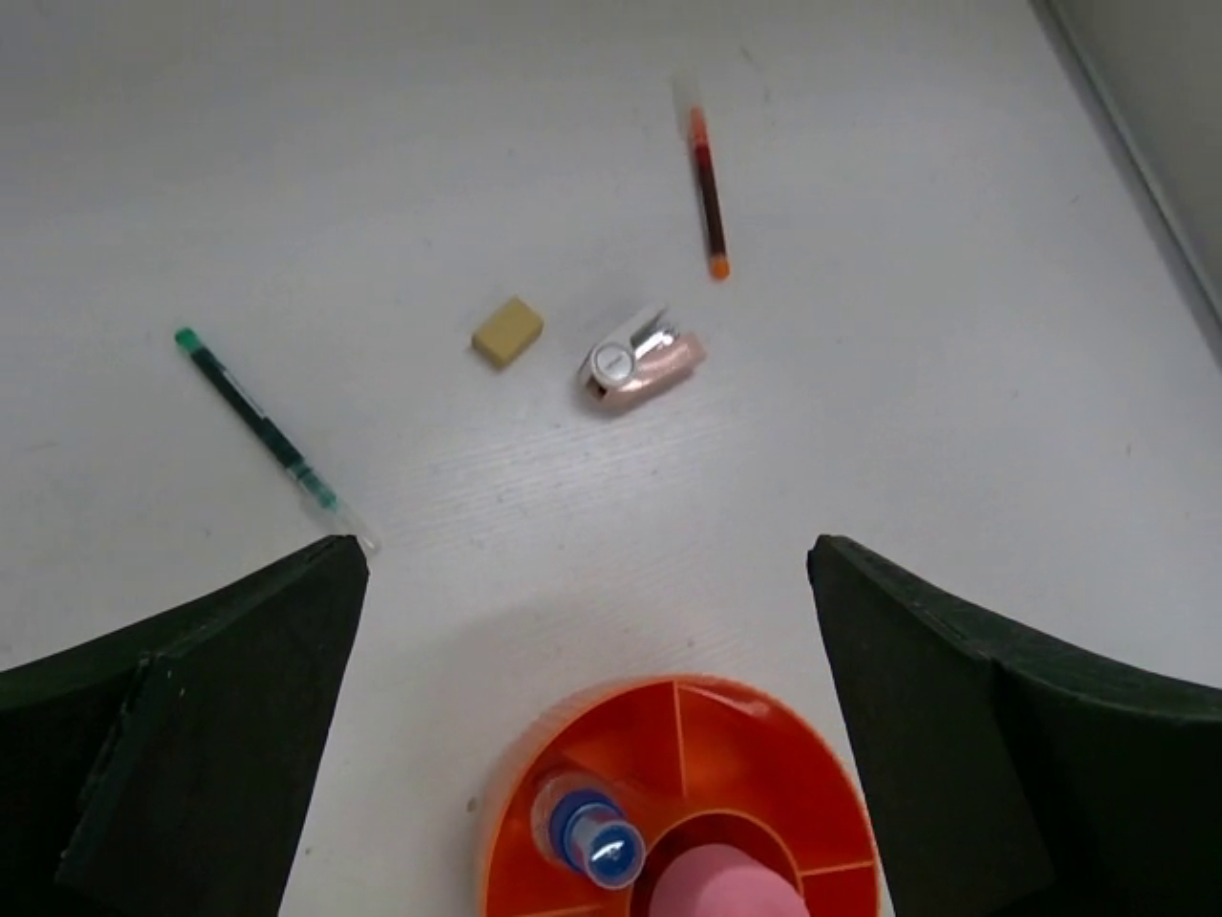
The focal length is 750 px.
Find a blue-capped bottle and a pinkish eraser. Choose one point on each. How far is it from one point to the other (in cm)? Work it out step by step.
Blue-capped bottle: at (583, 830), depth ≈ 21.4 cm
Pinkish eraser: at (715, 879), depth ≈ 21.4 cm
Difference across the image ≈ 4.1 cm
Depth difference = 21.4 - 21.4 = 0.0 cm
Straight-line distance = √(difference across the image² + depth difference²) = √(4.1² + 0.0²) = 4.1 cm
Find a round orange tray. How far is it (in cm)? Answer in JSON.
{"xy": [707, 759], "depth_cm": 34.1}
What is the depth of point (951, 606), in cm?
10.2
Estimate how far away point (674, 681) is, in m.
0.28
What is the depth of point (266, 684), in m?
0.11
